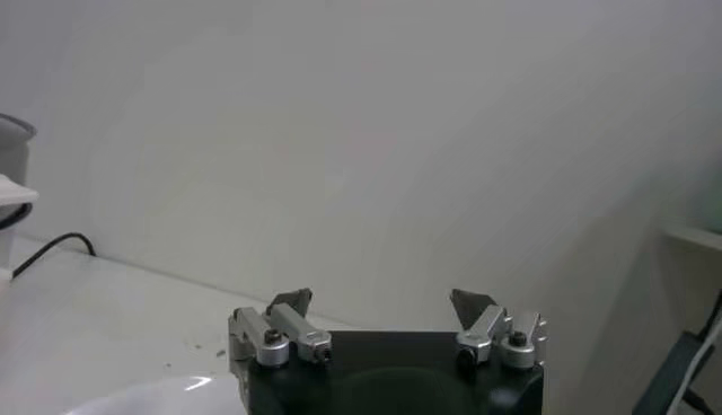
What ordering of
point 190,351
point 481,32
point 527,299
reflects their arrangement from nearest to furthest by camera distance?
point 190,351
point 481,32
point 527,299

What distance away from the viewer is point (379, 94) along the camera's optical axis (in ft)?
1.769

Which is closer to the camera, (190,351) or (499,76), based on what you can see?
(190,351)

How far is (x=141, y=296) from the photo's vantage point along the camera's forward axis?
0.523 meters

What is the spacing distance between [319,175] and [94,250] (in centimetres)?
40.3

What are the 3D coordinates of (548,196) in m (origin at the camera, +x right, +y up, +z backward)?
(0.276, 0.018, -0.552)

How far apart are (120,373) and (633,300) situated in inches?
27.63

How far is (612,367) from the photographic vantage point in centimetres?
60.1

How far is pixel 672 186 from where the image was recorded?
534 millimetres

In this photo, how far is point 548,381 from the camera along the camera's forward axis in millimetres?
613

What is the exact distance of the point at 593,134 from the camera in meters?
0.528

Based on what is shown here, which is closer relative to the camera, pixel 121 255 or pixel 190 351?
pixel 190 351

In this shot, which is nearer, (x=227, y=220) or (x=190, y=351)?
(x=190, y=351)

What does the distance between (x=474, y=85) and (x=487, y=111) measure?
0.042 m

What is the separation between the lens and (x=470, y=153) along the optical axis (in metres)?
0.547

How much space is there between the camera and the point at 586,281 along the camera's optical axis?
22.64 inches

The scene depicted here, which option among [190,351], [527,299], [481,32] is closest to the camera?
[190,351]

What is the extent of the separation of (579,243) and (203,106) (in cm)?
61.1

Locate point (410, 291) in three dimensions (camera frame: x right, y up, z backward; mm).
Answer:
(72, -132, -594)

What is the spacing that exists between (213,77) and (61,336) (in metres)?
0.384

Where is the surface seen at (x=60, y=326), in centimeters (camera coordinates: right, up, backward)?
(-34.9, -13.4, -41.9)

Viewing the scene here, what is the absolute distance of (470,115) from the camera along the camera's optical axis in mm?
536

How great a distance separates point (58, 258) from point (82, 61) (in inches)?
11.99
